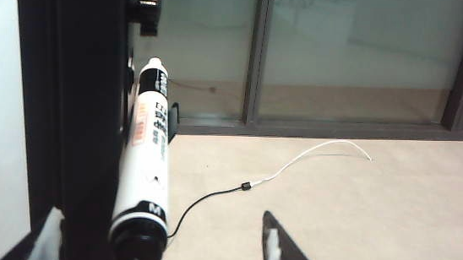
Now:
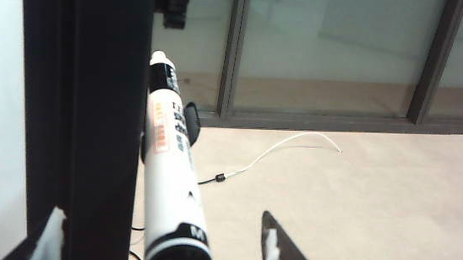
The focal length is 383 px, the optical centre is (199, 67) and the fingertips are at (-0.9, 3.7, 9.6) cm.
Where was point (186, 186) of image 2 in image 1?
[153, 172]
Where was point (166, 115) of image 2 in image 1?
[148, 113]
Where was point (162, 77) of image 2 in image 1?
[152, 80]
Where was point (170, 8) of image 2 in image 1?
[143, 18]
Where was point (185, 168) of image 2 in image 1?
[156, 158]
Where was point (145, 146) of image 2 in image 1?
[127, 141]
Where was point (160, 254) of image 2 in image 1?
[121, 225]
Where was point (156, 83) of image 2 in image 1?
[145, 87]
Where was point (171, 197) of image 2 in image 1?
[137, 180]
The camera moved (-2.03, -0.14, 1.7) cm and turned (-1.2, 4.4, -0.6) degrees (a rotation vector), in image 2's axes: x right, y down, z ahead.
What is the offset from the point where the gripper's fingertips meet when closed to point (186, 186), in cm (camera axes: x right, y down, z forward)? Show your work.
Match in image 1: (153, 172)
Lens distortion: small
Corrected for the turn = (153, 172) rotated by (1.2, -4.4, 0.6) degrees = (122, 164)
Shift in x = 122 - 186 = -64 px
Pixels from centre = 122 - 199 = -77 px
Depth = (focal length * move right - pixels from centre * move ahead) / shift = (383 * (-2.03) - (-77) * 1.7) / (-64) = (-777.49 - (-130.9)) / (-64) = -646.59 / (-64) = 10.1 cm
Right of the camera = (x - centre x) * depth / focal length = (186 - 199) * 10.1 / 383 = -0.3 cm
Down from the camera = (y - centre y) * depth / focal length = (186 - 67) * 10.1 / 383 = 3.1 cm
Offset = (right, down, depth) - fingertips = (-0.3, 3.1, 10.1) - (-0.9, 3.7, 9.6) = (0.6, -0.6, 0.5) cm
Between the fingers? maybe
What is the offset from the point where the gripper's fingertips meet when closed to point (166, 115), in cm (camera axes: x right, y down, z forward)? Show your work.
Match in image 1: (148, 113)
Lens distortion: small
Corrected for the turn = (148, 113) rotated by (1.2, -4.4, 0.6) degrees = (117, 105)
Shift in x = 117 - 166 = -49 px
Pixels from centre = 117 - 199 = -82 px
Depth = (focal length * move right - pixels from centre * move ahead) / shift = (383 * (-2.03) - (-82) * 1.7) / (-49) = (-777.49 - (-139.4)) / (-49) = -638.09 / (-49) = 13.0 cm
Right of the camera = (x - centre x) * depth / focal length = (166 - 199) * 13.0 / 383 = -1.1 cm
Down from the camera = (y - centre y) * depth / focal length = (115 - 67) * 13.0 / 383 = 1.6 cm
Offset = (right, down, depth) - fingertips = (-1.1, 1.6, 13.0) - (-0.9, 3.7, 9.6) = (-0.2, -2.1, 3.4) cm
Between the fingers? no
